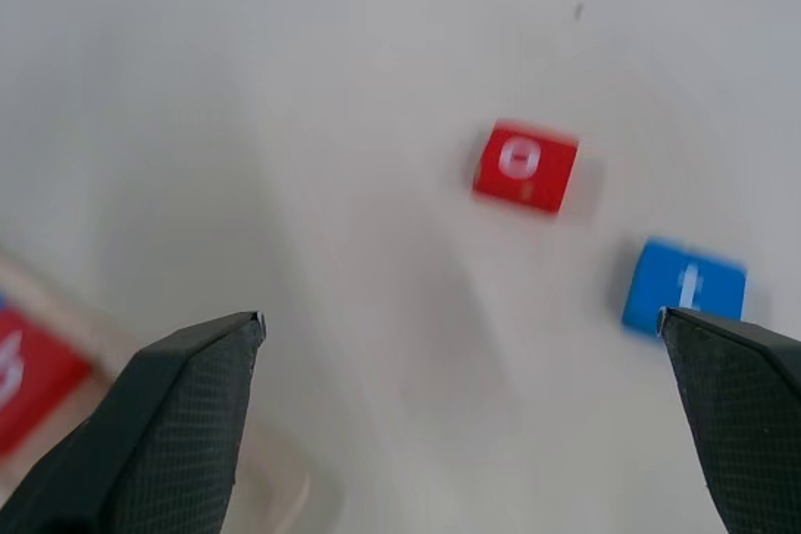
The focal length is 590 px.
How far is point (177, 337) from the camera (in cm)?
8.5
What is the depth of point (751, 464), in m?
0.076
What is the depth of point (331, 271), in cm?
19.8
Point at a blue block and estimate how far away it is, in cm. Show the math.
Position in the image: (673, 275)
Opposite edges: (633, 281), (741, 311)
Span in pixels = √((741 - 633)² + (311 - 281)²) = 112 px
True span ≈ 3.2 cm
Depth = focal length × true span / span in pixels = 590 × 3.2 / 112 = 16.9 cm
